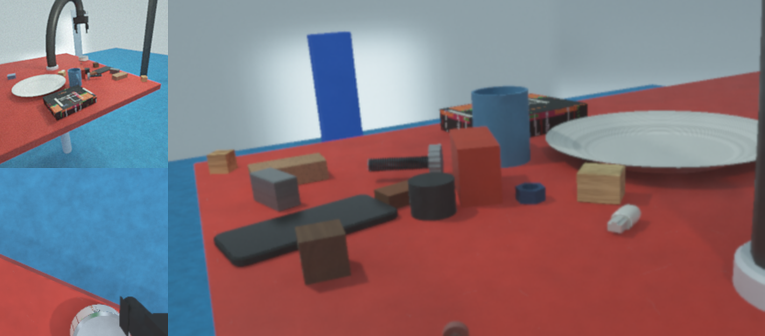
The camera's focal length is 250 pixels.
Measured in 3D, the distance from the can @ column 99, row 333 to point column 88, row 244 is 0.9 m.
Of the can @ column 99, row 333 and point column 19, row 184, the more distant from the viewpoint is point column 19, row 184.
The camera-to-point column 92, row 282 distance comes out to 1.3 m.
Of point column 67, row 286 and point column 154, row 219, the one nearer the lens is point column 67, row 286.
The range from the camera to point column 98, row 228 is 1.3 m.
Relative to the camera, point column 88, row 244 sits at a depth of 1.3 m.
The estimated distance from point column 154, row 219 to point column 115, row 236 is 0.2 m.
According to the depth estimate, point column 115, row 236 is 1.3 m from the camera.
